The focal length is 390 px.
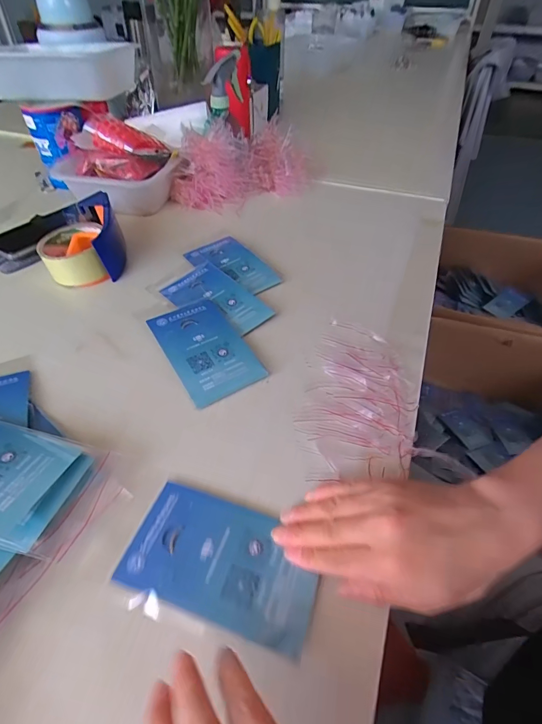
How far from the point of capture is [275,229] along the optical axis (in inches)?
29.68

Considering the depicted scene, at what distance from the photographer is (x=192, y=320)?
44.0 centimetres

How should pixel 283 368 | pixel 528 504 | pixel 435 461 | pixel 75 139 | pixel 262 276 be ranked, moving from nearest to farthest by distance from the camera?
pixel 528 504 → pixel 283 368 → pixel 262 276 → pixel 75 139 → pixel 435 461

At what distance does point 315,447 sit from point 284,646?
14.6 centimetres

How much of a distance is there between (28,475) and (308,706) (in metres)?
0.24

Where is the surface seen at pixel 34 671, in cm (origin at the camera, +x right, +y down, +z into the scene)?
(-14.2, 18.6, 23.3)

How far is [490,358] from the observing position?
106.0cm

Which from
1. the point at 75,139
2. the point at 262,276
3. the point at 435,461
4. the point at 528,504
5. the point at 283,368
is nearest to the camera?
the point at 528,504

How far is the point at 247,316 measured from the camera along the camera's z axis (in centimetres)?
45.2

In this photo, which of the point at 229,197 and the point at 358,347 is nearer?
the point at 358,347

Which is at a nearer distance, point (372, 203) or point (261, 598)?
point (261, 598)

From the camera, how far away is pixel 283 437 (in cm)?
34.6

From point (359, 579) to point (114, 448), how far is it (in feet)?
0.73

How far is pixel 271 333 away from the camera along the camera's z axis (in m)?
0.44

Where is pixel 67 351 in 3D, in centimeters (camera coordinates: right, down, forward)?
(-22.4, -1.1, 42.7)

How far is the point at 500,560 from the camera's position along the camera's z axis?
0.23m

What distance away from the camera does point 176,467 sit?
32.9cm

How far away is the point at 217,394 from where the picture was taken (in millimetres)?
382

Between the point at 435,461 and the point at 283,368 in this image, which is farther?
the point at 435,461

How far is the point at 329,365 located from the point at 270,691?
266 millimetres

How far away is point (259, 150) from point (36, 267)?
1.412 feet

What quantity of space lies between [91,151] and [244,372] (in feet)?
1.60

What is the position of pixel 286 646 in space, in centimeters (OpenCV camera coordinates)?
(1.0, 17.8, 24.2)
